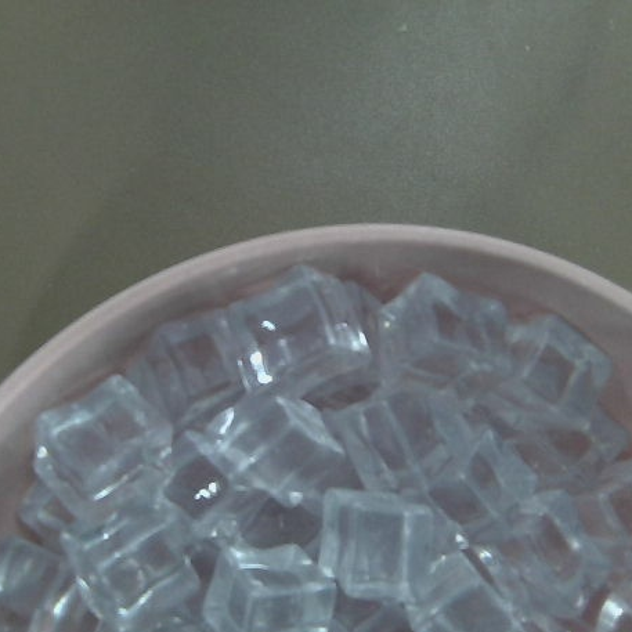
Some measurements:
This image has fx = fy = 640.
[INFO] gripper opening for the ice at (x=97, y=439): 3.2 cm.
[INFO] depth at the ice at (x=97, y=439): 16.1 cm.
